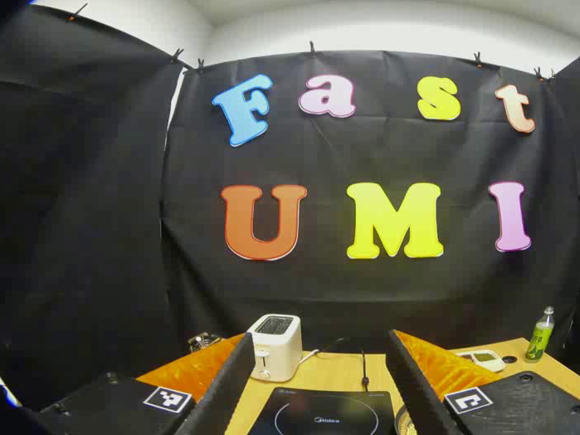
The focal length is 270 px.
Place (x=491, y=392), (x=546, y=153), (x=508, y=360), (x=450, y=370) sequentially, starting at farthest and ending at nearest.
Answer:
(x=546, y=153)
(x=508, y=360)
(x=450, y=370)
(x=491, y=392)

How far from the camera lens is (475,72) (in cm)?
83.8

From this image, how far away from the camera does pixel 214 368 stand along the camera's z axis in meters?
0.10

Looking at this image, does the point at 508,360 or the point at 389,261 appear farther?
the point at 389,261

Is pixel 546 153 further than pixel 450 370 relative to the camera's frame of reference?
Yes

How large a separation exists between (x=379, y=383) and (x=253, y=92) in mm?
1273

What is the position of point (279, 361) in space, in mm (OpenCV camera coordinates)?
(-39, 395, 559)

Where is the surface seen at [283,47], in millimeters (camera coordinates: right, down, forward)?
(-80, -1108, 1240)

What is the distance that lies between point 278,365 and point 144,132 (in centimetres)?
106.5

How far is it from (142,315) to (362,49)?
1.65 meters

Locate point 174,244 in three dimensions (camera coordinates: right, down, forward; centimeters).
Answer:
(-46.6, 11.9, 99.1)

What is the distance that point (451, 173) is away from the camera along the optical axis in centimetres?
82.8

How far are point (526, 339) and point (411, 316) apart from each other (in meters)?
0.51

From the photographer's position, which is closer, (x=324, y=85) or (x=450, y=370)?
(x=450, y=370)

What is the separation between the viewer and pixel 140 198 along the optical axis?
0.91m

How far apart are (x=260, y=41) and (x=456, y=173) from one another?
58.83 inches

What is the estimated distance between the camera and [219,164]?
1.00m

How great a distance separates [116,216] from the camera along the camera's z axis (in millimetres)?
815

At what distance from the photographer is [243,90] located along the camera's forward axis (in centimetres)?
104.6

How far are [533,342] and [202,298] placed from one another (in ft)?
3.69

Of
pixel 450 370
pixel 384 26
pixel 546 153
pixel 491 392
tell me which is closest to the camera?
pixel 491 392

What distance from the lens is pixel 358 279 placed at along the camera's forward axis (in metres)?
0.86

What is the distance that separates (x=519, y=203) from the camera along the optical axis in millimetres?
701
